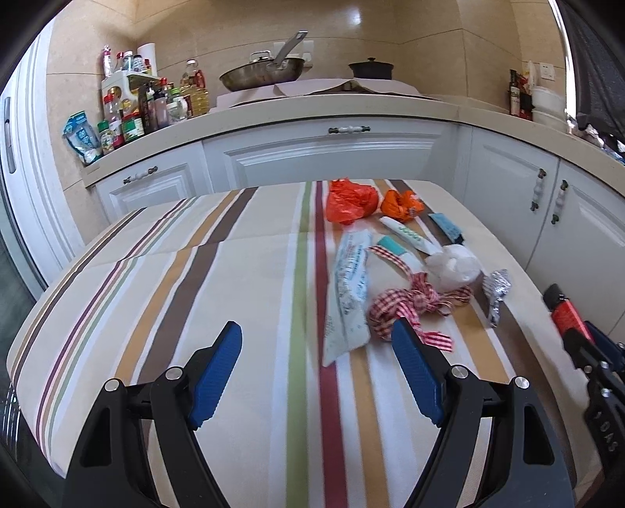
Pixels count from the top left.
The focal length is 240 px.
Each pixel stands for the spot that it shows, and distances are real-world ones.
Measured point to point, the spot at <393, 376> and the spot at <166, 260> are 11.1 inches apart.
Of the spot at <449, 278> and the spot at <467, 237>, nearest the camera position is the spot at <449, 278>.
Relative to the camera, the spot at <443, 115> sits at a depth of 22.6 inches.
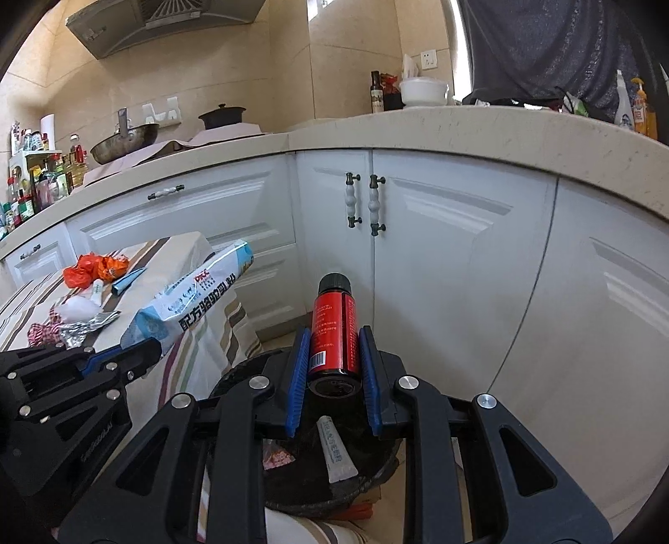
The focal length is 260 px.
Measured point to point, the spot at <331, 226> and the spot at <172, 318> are 22.6 inches apart.
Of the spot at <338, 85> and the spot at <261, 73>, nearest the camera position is the spot at <338, 85>.
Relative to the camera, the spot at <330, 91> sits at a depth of 30.6 inches.
